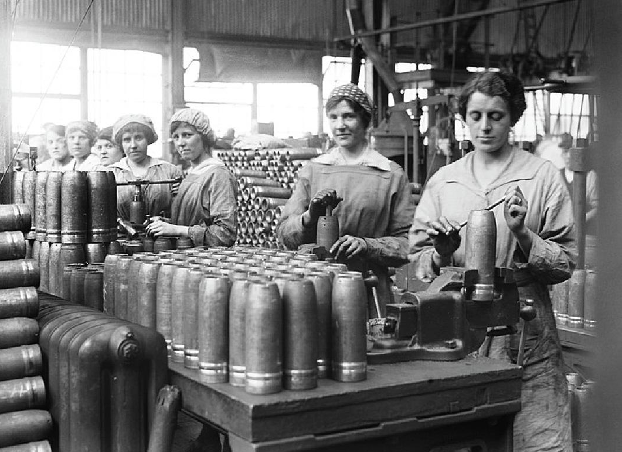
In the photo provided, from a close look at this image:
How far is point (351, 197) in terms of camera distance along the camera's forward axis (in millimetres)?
3730

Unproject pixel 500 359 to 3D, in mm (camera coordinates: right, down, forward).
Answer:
(639, 451, 2677)

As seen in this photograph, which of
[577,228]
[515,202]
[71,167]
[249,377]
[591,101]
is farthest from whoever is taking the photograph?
[71,167]

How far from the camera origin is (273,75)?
14520 millimetres

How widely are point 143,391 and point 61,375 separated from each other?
265 mm

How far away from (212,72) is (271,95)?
1274 mm

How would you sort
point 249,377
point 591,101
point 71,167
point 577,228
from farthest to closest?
point 71,167 → point 577,228 → point 249,377 → point 591,101

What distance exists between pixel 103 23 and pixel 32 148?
785cm

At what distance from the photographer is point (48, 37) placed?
1275 centimetres

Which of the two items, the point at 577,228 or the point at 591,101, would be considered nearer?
the point at 591,101

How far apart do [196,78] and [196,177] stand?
379 inches

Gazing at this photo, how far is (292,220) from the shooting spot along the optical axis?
3.66m

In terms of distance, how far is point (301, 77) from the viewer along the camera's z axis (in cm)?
1470

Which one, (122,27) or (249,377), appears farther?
(122,27)

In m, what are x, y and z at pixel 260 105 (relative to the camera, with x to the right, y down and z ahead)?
(-0.93, -2.22, 14.59)

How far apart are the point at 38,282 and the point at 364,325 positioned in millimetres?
1133

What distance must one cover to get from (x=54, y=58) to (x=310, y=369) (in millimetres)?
12160

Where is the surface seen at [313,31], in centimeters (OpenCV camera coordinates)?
(5, -363, 1484)

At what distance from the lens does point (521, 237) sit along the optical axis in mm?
2653

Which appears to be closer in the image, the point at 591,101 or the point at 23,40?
the point at 591,101

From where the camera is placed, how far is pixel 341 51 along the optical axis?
49.6ft

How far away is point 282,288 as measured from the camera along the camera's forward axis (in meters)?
2.07

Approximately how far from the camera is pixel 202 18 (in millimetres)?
13964
